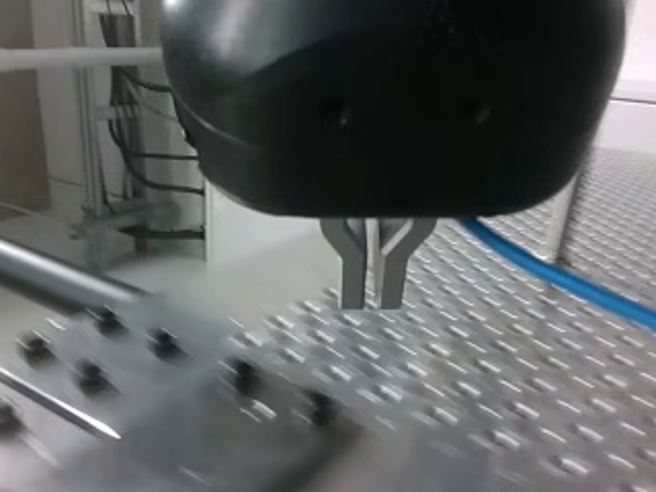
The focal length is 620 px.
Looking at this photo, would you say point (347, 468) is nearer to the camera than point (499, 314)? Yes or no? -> yes
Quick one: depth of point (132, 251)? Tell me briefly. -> 213.8 cm, roughly.
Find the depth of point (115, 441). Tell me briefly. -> Around 16.7 cm.
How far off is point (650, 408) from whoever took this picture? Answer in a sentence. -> I'd estimate 21.0 cm.
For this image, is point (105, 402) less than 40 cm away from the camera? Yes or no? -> yes
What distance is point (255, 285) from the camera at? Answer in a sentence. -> Point (255, 285) sits about 28.7 cm away.
